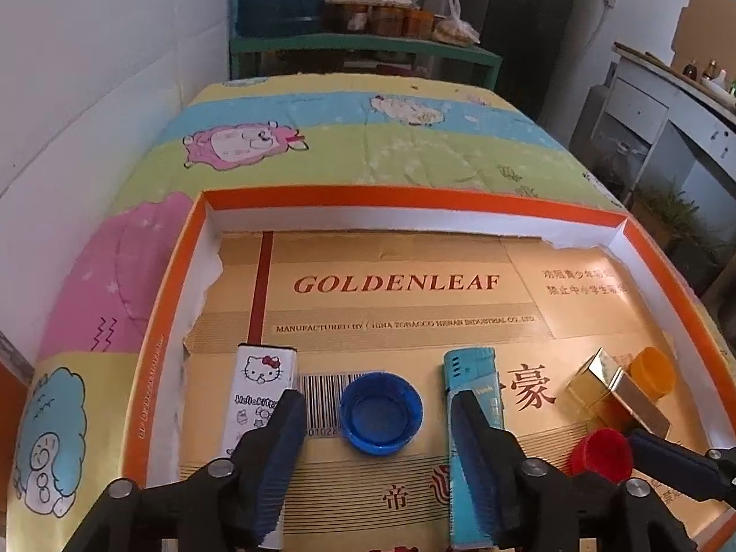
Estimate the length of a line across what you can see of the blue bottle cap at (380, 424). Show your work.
True size ≈ 3.2 cm
Opposite edges: (380, 371), (380, 456)
Size in the image = 456 - 371 = 85 px
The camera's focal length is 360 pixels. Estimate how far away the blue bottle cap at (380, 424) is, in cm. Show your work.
Depth = focal length × true size / size in the image = 360 × 3.2 / 85 = 13.6 cm
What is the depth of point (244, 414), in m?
0.118
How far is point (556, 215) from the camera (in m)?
0.220
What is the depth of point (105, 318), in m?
0.150
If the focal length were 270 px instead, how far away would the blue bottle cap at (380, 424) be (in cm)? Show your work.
Depth = focal length × true size / size in the image = 270 × 3.2 / 85 = 10.2 cm
